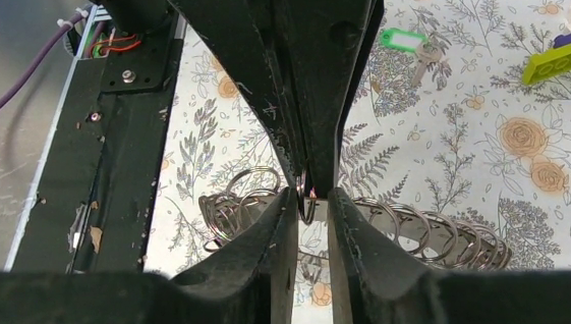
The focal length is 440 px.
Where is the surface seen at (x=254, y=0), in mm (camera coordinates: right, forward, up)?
(-7, 99, 37)

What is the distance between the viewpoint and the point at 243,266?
8.4cm

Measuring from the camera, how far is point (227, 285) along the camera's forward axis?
0.072 metres

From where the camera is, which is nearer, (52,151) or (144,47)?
(52,151)

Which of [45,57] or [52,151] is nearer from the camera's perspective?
[52,151]

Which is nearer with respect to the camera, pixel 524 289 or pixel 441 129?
pixel 524 289

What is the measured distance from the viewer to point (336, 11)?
0.322 ft

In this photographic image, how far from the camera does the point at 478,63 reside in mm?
415

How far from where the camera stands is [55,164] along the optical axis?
452mm

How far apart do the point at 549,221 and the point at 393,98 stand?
0.171m

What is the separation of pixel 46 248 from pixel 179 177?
133mm

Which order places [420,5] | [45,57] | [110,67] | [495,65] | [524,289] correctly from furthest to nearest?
[45,57] > [110,67] > [420,5] > [495,65] > [524,289]

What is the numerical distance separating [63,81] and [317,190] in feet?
1.458

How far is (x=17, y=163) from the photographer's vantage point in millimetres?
464

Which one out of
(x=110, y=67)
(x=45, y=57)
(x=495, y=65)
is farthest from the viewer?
(x=45, y=57)

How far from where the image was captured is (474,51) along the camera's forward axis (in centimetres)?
42.2

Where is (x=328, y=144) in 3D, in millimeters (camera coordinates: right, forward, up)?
(14, 139, 6)

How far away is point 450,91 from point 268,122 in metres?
0.322

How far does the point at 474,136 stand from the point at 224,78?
25.5 centimetres

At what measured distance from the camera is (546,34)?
415 millimetres

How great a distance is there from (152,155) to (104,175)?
0.161 ft

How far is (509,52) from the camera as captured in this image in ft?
1.357

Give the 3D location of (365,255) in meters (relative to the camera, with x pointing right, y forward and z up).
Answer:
(0.016, 0.088, -0.019)
